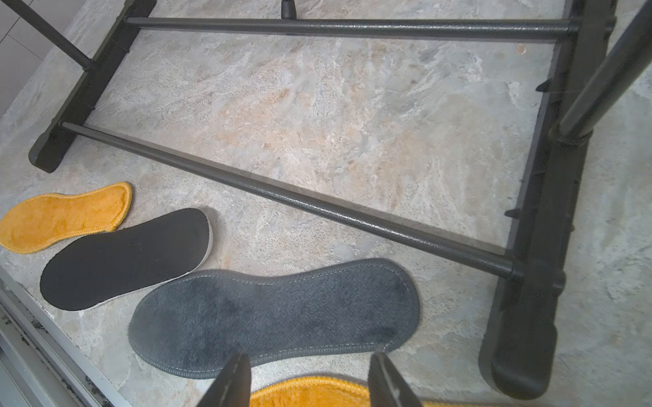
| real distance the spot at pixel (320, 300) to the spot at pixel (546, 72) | 0.25 meters. |
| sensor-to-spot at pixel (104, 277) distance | 0.27 meters. |
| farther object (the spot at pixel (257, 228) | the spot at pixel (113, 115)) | The spot at pixel (113, 115). |
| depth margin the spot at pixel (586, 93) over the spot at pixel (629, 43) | 0.03 meters. |
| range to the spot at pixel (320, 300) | 0.22 meters. |
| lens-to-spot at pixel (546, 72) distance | 0.24 meters. |
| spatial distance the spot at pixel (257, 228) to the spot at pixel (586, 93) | 0.25 meters. |
